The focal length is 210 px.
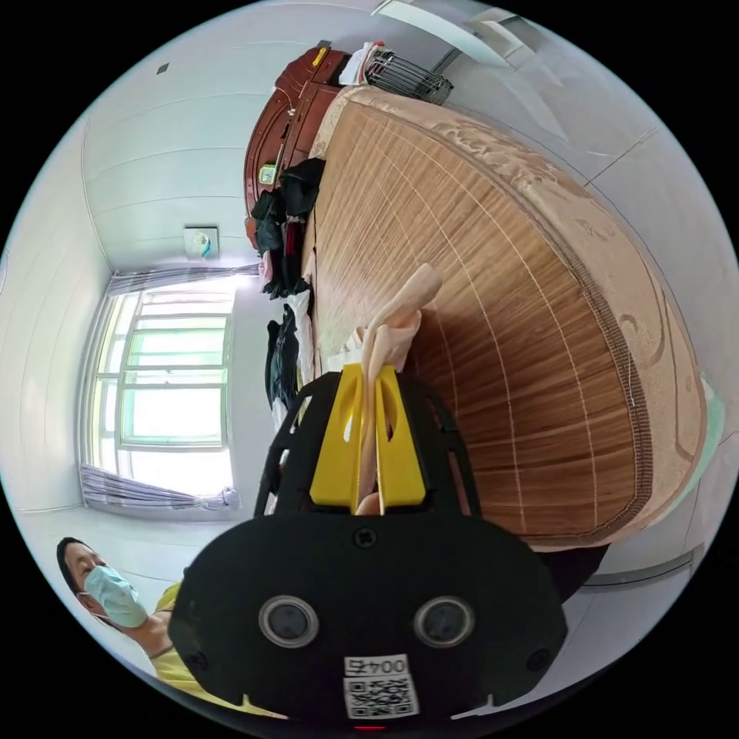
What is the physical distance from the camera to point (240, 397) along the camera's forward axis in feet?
6.78

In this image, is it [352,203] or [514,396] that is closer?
[514,396]

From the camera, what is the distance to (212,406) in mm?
2017

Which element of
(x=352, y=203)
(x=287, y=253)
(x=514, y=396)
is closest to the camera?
(x=514, y=396)

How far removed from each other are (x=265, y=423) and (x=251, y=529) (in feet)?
7.85

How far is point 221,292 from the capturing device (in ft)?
7.83

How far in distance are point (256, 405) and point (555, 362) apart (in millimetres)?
2445

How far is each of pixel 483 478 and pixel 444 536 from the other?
0.604ft

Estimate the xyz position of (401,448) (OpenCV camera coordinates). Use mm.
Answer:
(11, 27, 74)

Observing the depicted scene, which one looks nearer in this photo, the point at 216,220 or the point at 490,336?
the point at 490,336

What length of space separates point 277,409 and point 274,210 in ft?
5.03

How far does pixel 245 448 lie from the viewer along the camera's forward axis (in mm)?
1964

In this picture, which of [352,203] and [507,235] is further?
[352,203]

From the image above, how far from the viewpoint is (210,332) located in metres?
2.21

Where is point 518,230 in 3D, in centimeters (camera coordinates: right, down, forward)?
(15.8, -15.4, 16.8)

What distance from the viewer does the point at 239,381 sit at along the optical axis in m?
2.10

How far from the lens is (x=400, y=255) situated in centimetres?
37.3

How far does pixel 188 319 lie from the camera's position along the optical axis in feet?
6.93

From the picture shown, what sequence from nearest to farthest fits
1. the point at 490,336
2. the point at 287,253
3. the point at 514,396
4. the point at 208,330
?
the point at 514,396
the point at 490,336
the point at 287,253
the point at 208,330

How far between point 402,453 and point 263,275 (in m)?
1.85

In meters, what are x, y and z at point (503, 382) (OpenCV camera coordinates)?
(0.135, 0.008, 0.197)

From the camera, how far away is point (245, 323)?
2292 millimetres

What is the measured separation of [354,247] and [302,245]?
4.034 ft
